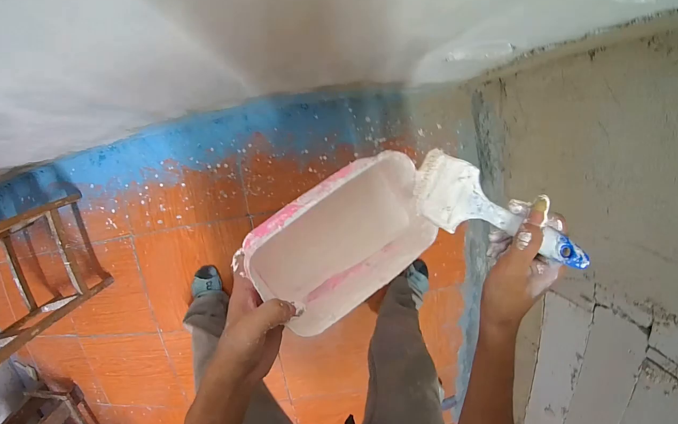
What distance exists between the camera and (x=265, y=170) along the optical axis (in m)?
0.945

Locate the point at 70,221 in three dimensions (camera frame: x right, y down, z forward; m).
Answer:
(-0.942, 0.019, 0.872)

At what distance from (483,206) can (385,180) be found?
0.125 m

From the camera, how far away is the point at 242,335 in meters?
0.258

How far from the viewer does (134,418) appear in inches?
40.08

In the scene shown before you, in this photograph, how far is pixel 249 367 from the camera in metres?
0.275

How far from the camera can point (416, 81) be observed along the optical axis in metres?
0.814

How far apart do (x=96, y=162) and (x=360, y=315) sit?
1.030m

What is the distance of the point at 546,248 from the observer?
0.763ft

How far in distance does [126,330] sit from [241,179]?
0.713 m

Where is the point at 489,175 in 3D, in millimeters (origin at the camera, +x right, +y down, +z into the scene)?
(492, -125, 997)

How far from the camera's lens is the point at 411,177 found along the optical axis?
1.059ft

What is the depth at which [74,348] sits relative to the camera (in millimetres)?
933

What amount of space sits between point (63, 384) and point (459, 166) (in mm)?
1725

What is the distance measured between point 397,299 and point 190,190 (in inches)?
28.15

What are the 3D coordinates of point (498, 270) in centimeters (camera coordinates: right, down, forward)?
(13.7, 4.8, 25.4)

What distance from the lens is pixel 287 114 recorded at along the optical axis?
0.930m
